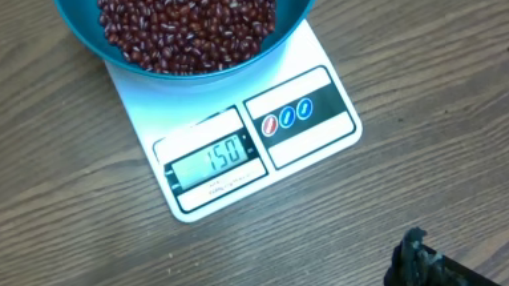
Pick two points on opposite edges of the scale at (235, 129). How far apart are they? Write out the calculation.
Physical size ≈ 15.2 cm
Opposite edges: (143, 146), (328, 61)
Size in the image = √((328 - 143)² + (146 - 61)²) = 204 px
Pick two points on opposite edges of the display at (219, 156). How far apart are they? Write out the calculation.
Physical size ≈ 5.2 cm
Opposite edges: (179, 177), (243, 145)
Size in the image = √((243 - 179)² + (177 - 145)²) = 72 px
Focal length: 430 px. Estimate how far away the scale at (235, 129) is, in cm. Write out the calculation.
Distance = focal length × physical size / size in the image = 430 × 15.2 / 204 = 32.0 cm
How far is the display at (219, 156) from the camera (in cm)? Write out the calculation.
Distance = focal length × physical size / size in the image = 430 × 5.2 / 72 = 31.1 cm
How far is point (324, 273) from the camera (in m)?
0.31
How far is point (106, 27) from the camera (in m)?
0.30
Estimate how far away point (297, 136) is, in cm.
31.4
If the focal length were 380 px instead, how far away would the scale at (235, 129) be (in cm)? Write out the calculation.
Distance = focal length × physical size / size in the image = 380 × 15.2 / 204 = 28.3 cm
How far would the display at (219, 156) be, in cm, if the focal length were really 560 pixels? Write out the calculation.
Distance = focal length × physical size / size in the image = 560 × 5.2 / 72 = 40.4 cm
